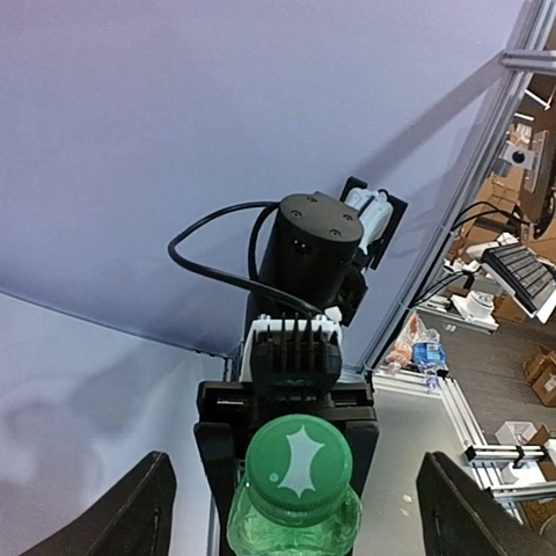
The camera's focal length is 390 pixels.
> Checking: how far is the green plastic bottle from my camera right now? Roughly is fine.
9 cm
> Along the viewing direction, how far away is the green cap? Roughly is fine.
9 cm
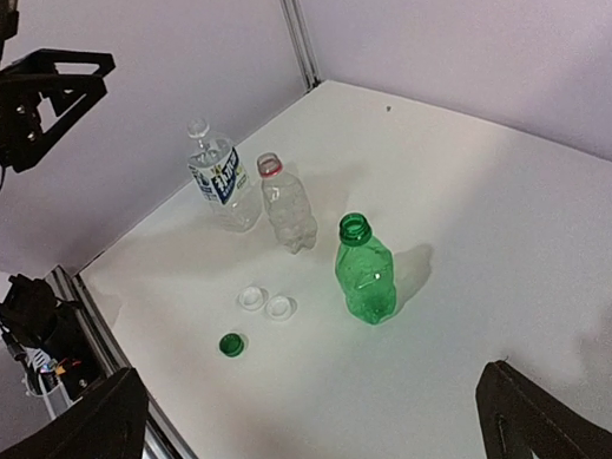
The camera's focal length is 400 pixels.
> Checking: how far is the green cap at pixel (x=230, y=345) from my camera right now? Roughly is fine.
48 cm
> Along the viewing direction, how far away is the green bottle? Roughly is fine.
40 cm
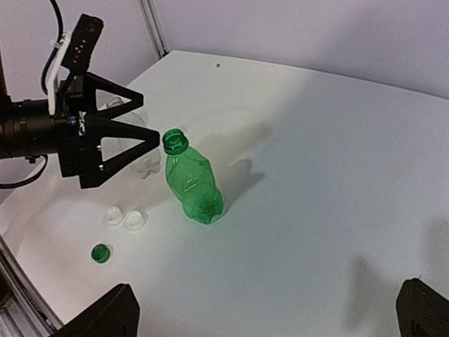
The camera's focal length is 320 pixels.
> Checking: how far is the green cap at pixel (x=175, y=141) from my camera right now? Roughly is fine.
36 cm
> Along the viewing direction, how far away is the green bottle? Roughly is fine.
39 cm
